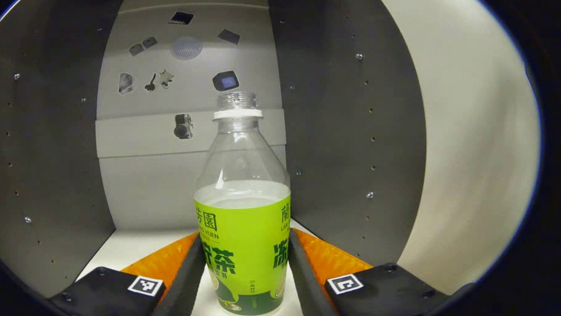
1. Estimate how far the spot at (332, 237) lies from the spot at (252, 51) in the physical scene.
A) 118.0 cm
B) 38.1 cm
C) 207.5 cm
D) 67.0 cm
B)
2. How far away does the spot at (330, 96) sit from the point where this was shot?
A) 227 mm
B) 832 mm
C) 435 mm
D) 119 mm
A)
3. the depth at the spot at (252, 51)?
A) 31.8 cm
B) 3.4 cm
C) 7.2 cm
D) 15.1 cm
A)
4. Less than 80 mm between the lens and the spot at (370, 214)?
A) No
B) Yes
A)
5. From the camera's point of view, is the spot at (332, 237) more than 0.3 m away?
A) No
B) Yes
A)
